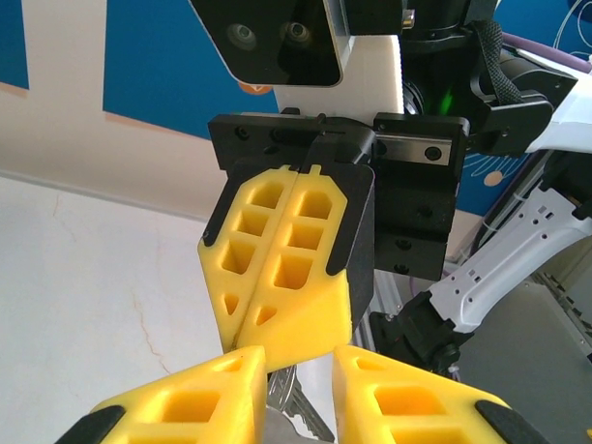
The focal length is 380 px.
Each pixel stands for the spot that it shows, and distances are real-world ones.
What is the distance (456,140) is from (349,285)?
0.219ft

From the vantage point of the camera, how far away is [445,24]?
0.179 m

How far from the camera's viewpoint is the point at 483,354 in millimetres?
677

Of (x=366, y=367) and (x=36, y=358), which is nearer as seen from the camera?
(x=366, y=367)

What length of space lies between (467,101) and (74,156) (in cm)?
68.2

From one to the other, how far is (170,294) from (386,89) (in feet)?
1.611

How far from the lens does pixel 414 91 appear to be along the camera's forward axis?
0.668 feet

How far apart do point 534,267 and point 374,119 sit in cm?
39.9

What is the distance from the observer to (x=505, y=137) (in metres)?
0.222

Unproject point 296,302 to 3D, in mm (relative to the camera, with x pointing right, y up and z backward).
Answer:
(0, -23, -107)

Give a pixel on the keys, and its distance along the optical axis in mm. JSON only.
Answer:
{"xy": [291, 403], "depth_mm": 127}

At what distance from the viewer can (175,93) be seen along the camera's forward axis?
61.9cm

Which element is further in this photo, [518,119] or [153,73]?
[153,73]

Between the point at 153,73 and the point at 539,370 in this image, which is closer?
the point at 153,73

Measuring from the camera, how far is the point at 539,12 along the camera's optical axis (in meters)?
0.572

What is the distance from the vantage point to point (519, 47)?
0.274 metres

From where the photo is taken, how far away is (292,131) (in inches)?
5.72

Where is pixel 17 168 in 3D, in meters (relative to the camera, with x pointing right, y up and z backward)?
(-0.509, 0.097, -0.686)
